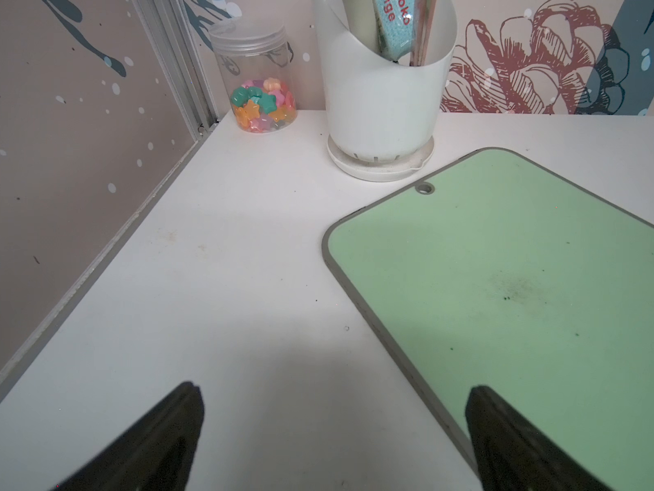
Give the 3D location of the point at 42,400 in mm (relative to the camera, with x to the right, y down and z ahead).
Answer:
(-178, 91, 182)

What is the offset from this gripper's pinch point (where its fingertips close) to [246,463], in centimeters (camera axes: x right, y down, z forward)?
(-4.6, 5.9, 5.3)

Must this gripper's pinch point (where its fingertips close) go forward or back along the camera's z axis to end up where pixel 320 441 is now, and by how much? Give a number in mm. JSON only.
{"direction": "forward", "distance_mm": 56}

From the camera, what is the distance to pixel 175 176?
1.121ft

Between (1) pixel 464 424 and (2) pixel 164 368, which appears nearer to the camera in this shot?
(1) pixel 464 424

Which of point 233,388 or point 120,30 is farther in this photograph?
point 120,30

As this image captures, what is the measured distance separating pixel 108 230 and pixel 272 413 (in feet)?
0.933

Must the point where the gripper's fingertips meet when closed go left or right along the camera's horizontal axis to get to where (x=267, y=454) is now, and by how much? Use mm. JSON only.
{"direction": "left", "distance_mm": 36}

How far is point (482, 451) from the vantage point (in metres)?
0.086

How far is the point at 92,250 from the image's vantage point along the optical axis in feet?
0.998

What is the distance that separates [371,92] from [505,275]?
0.570 feet

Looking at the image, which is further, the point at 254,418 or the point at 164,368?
the point at 164,368

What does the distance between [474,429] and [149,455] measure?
0.316ft

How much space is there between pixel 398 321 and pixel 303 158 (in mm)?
217

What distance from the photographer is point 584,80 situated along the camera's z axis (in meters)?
0.348

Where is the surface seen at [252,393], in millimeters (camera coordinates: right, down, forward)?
(-45, 84, 170)

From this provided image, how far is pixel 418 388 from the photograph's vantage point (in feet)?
0.535

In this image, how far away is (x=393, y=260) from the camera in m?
0.223

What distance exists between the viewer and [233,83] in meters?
0.355

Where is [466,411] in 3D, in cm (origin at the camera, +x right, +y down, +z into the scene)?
(5.0, 5.6, 9.7)

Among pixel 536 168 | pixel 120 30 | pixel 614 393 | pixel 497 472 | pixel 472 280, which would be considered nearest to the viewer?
pixel 497 472

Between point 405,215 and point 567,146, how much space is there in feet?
0.741

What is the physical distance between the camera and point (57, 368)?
194 millimetres

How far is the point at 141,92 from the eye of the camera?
1.177ft

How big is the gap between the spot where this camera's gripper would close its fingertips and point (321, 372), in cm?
8.2

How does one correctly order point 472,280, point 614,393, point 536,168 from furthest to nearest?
1. point 536,168
2. point 472,280
3. point 614,393

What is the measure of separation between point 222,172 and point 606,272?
37.1cm
